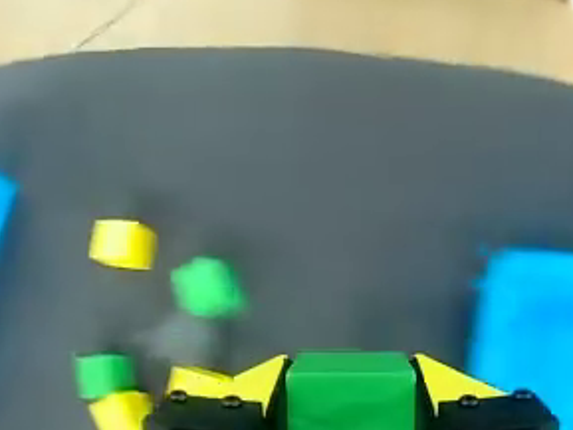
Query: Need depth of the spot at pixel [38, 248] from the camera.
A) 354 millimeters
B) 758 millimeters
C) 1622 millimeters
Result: A
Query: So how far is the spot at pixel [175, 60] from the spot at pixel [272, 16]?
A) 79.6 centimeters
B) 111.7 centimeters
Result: B
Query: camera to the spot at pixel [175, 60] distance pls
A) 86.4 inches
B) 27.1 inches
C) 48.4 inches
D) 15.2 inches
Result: D
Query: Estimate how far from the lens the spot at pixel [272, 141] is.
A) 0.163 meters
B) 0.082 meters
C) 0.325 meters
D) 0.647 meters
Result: C
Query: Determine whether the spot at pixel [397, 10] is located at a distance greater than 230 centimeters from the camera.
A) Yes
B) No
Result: B
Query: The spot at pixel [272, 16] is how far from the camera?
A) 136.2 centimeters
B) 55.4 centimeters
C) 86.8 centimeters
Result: A
